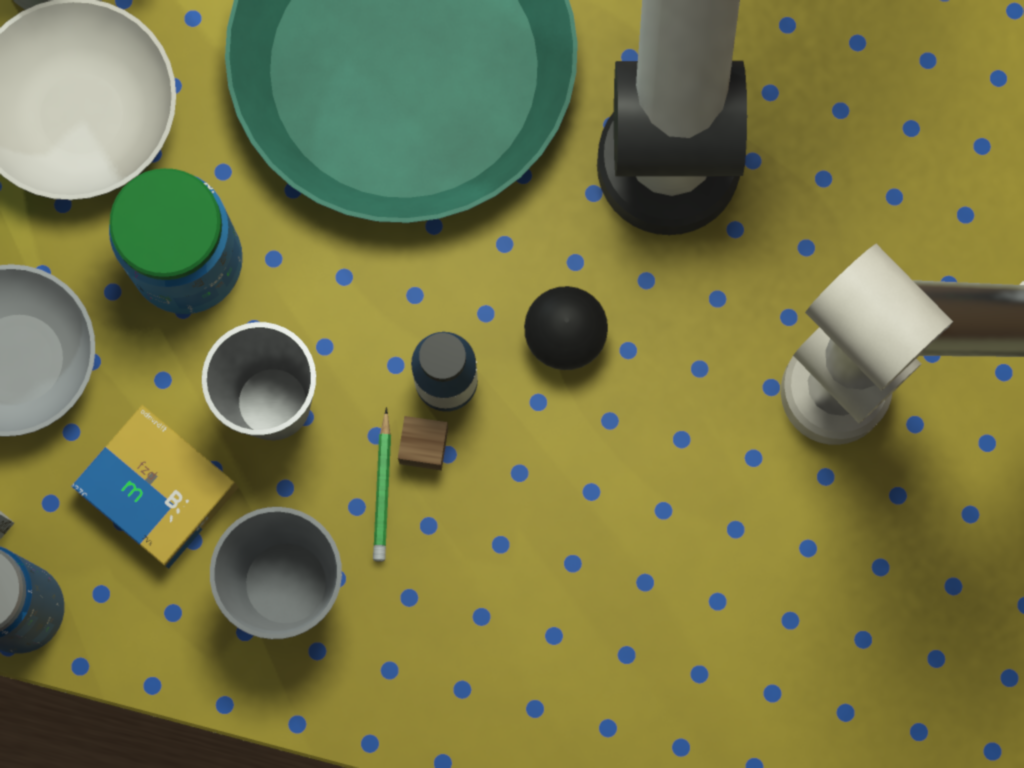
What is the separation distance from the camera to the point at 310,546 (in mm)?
1777

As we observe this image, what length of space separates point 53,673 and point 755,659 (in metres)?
0.47

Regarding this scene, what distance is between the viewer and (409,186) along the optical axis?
6.011ft

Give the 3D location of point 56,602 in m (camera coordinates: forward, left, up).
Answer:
(1.752, 0.301, -0.144)

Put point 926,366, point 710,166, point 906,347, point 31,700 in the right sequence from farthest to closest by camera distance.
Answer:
point 31,700
point 926,366
point 710,166
point 906,347

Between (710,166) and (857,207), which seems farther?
(857,207)

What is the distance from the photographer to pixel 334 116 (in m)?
1.84

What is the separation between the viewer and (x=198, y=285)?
5.718ft

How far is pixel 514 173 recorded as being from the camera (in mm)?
1795

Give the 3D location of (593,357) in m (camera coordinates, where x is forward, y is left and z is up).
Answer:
(1.782, -0.055, 0.018)

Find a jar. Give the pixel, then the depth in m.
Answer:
(175, 240), 1.709 m

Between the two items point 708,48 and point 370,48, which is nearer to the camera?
point 708,48

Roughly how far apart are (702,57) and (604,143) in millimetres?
215

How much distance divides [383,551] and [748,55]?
1.408ft

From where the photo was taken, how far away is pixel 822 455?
1805 mm

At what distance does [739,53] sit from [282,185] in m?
0.33

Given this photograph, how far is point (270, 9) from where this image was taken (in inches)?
72.46

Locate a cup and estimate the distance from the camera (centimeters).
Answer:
(260, 380), 181.0 centimeters

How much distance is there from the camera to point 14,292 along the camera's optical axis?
1.81 meters
